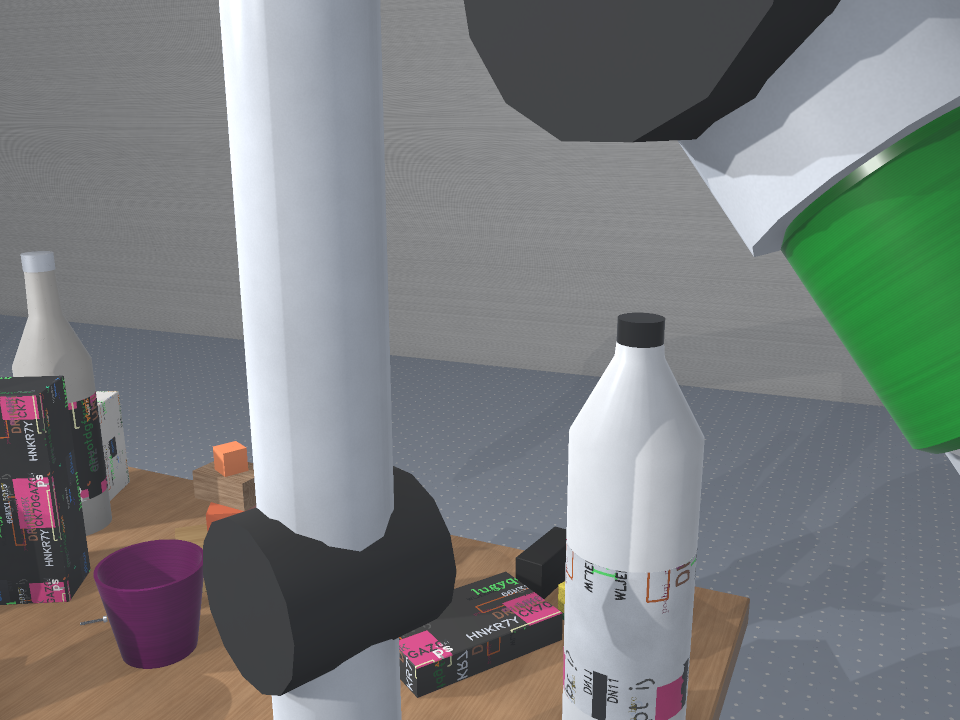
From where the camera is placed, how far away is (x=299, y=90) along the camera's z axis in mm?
384

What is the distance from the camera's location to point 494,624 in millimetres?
735

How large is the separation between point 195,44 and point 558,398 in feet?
7.95

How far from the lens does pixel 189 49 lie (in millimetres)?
4211

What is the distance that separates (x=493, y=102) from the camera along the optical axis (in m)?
3.73

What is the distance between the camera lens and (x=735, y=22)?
175mm

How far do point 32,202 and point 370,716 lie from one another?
16.581 ft

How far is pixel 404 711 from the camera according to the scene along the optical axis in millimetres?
671

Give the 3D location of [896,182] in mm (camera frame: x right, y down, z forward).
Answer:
(87, -37, 186)

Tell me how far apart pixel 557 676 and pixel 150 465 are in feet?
8.19

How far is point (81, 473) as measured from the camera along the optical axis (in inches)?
36.81

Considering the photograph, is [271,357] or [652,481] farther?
[652,481]

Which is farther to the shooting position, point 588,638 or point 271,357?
point 588,638

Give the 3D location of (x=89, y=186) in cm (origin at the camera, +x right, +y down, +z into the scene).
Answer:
(-204.9, -91.0, 464.4)

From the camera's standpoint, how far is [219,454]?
0.83m

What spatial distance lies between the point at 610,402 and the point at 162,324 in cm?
451.1
